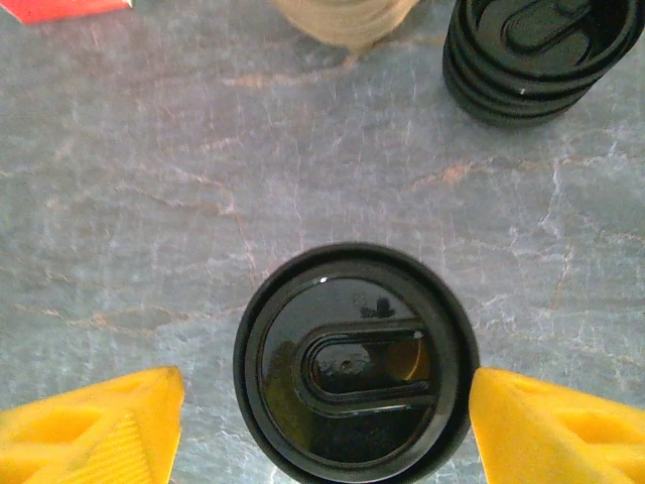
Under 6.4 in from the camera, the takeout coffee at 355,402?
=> yep
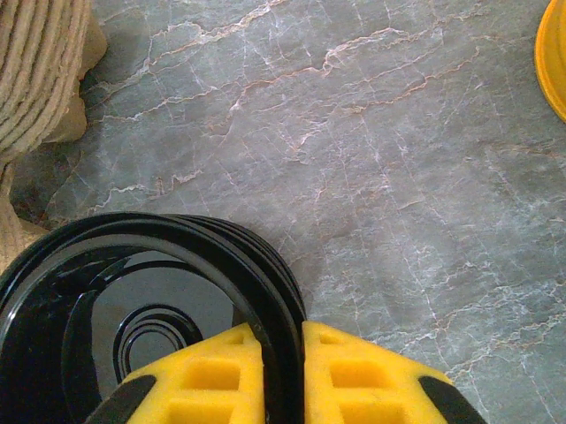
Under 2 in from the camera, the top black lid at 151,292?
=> nope
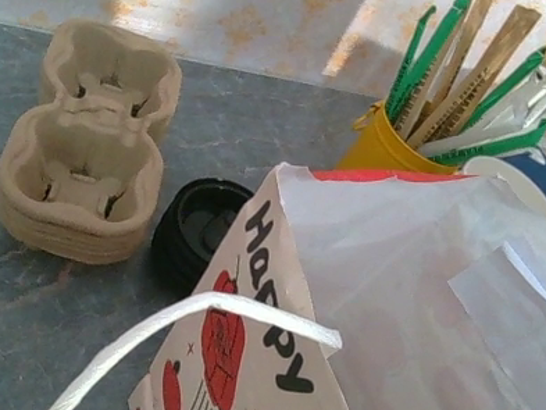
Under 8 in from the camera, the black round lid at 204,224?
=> nope
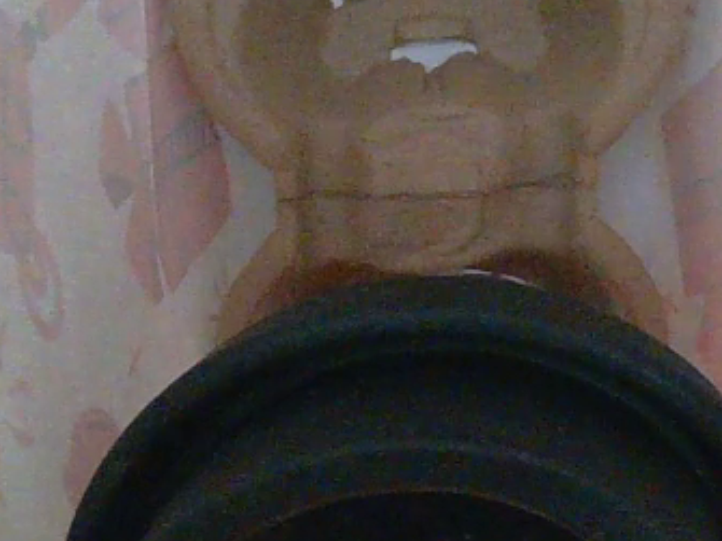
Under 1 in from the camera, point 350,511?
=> nope
